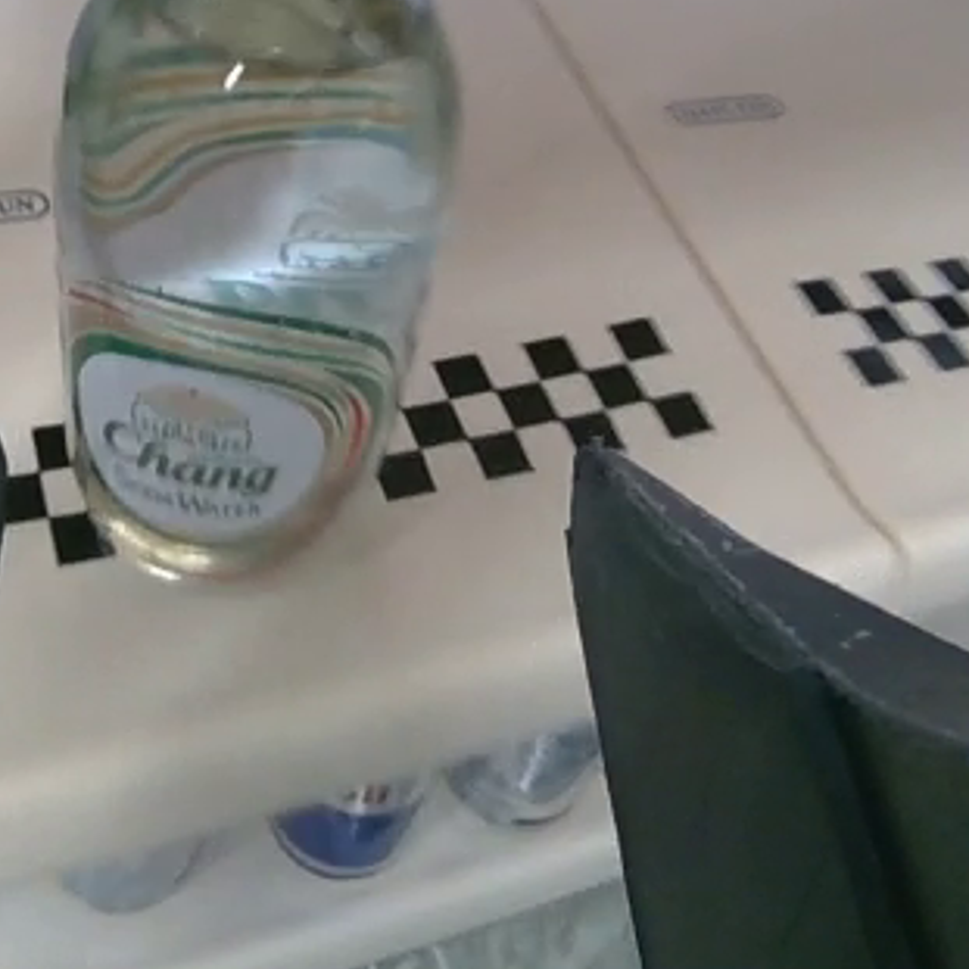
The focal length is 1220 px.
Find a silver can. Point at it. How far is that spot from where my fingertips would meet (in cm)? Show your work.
Where the fingertips would meet: pixel (283, 471), depth ≈ 14.9 cm
Silver can: pixel (98, 892), depth ≈ 38.0 cm
Ahead = object depth − fingertip depth = 38.0 − 14.9 = 23.1 cm
Right of the fingertips ≈ -6.7 cm
Down from the fingertips ≈ 16.0 cm
Distance = √(ahead² + right² + down²) = √(23.1² + (-6.7)² + 16.0²) = 28.9 cm
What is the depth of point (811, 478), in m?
0.29
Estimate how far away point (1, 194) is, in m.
0.32
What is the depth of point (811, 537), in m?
0.28
